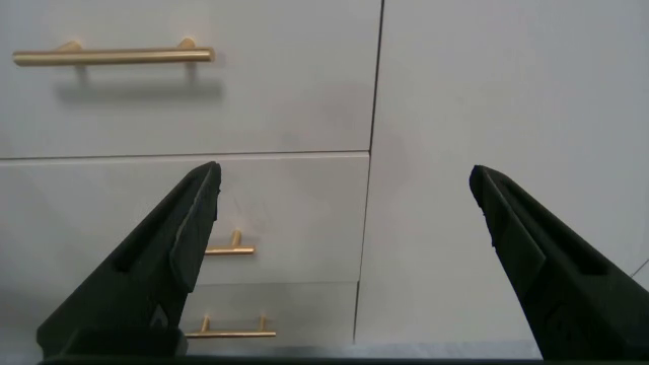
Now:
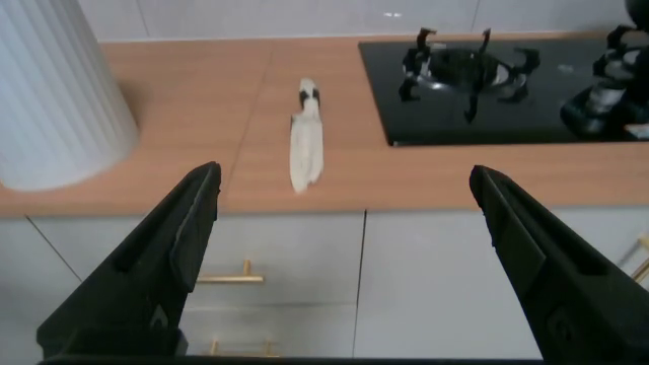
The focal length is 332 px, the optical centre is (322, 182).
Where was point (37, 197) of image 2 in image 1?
out of view
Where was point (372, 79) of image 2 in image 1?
out of view
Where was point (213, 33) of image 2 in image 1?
out of view
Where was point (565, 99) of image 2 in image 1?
out of view
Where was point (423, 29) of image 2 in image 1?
out of view
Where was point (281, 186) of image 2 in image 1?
out of view
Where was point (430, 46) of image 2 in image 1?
out of view
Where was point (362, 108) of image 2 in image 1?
out of view
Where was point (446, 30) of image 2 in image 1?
out of view
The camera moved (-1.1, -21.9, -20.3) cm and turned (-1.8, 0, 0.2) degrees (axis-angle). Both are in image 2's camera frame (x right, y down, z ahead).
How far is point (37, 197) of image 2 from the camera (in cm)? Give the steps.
In image 1: out of view, so can't triangulate
Depth by eye: about 35.5 cm
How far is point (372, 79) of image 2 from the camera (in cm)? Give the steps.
In image 1: out of view, so can't triangulate
Depth by eye: about 55.8 cm
